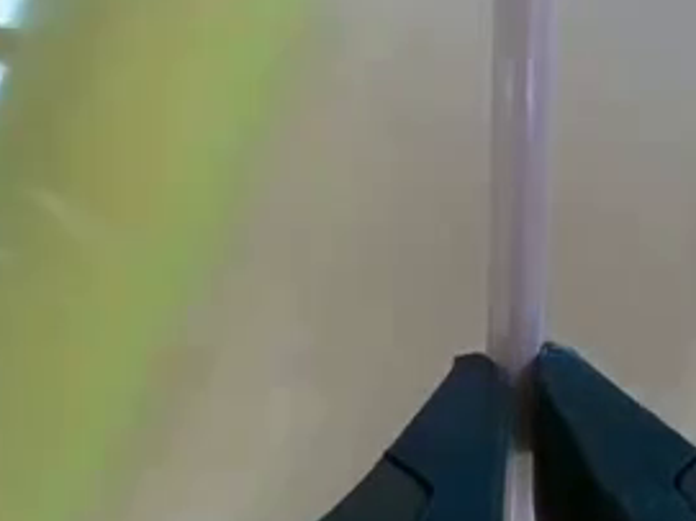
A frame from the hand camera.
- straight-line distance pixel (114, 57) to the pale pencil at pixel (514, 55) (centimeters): 11.2
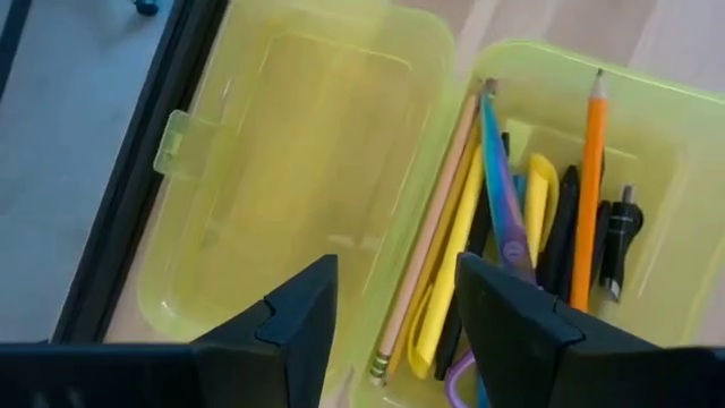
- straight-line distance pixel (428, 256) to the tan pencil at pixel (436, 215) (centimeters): 2.5
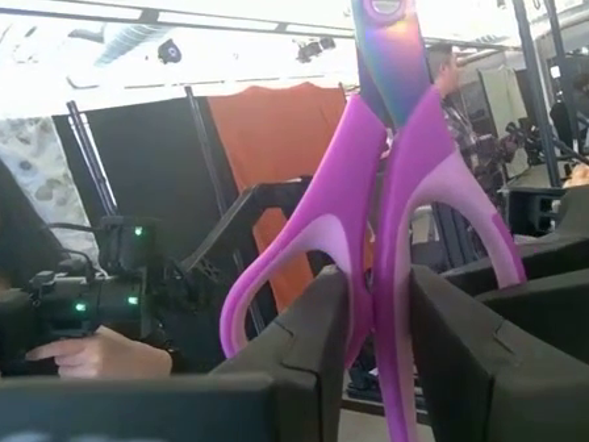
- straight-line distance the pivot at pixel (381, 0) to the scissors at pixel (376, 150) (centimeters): 3.7
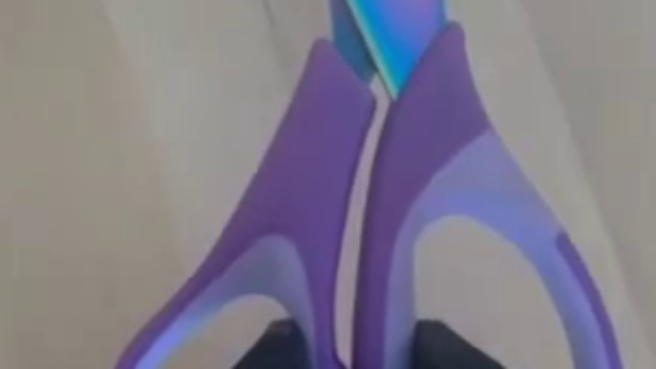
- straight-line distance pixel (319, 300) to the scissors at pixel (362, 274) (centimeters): 0.7
